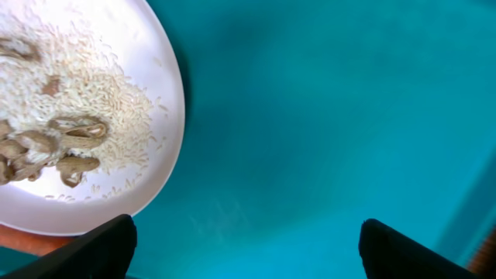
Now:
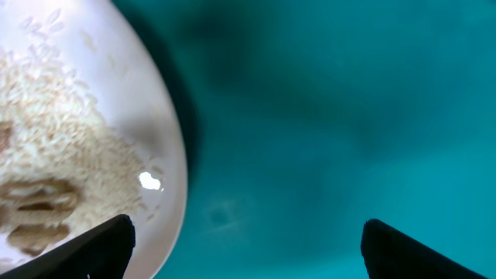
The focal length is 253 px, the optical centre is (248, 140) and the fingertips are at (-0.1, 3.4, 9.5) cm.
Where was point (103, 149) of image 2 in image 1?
[122, 94]
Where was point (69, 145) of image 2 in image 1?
[99, 90]
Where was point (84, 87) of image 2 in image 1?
[109, 48]
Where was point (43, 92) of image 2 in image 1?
[80, 53]
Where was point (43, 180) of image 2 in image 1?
[82, 116]
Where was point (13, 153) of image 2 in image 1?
[61, 96]
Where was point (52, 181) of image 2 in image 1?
[88, 116]
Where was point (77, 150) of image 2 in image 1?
[104, 94]
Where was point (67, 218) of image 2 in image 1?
[98, 147]
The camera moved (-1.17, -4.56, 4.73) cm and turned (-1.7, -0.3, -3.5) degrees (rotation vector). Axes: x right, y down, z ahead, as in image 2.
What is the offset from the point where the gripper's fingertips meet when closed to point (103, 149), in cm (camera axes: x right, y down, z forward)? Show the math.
In image 1: (122, 94)
Lens distortion: small
Without the rotation = (122, 94) rotated by (1.7, 0.3, 3.5) degrees = (126, 79)
Shift in y = 79 - 149 = -70 px
Pixels from centre = 79 - 140 = -61 px
Depth = (focal length * move down - pixels from centre * move ahead) / shift = (253 * (-4.56) - (-61) * 4.73) / (-70) = (-1153.68 - (-288.53)) / (-70) = -865.15 / (-70) = 12.4 cm
Right of the camera = (x - centre x) * depth / focal length = (103 - 248) * 12.4 / 253 = -7.1 cm
Down from the camera = (y - centre y) * depth / focal length = (149 - 140) * 12.4 / 253 = 0.4 cm
Offset = (right, down, depth) - fingertips = (-7.1, 0.4, 12.4) - (-0.1, 3.4, 9.5) = (-7.0, -3.0, 2.9) cm
Is that point where the fingertips would close? no
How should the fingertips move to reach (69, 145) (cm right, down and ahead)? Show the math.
In image 1: (99, 90)
Lens distortion: small
Without the rotation = (99, 90) rotated by (1.7, 0.3, 3.5) degrees = (103, 73)
Shift in y = 73 - 145 = -72 px
Pixels from centre = 73 - 140 = -67 px
Depth = (focal length * move down - pixels from centre * move ahead) / shift = (253 * (-4.56) - (-67) * 4.73) / (-72) = (-1153.68 - (-316.91)) / (-72) = -836.77 / (-72) = 11.6 cm
Right of the camera = (x - centre x) * depth / focal length = (69 - 248) * 11.6 / 253 = -8.2 cm
Down from the camera = (y - centre y) * depth / focal length = (145 - 140) * 11.6 / 253 = 0.2 cm
Offset = (right, down, depth) - fingertips = (-8.2, 0.2, 11.6) - (-0.1, 3.4, 9.5) = (-8.1, -3.2, 2.1) cm
Is that point where the fingertips would close? no
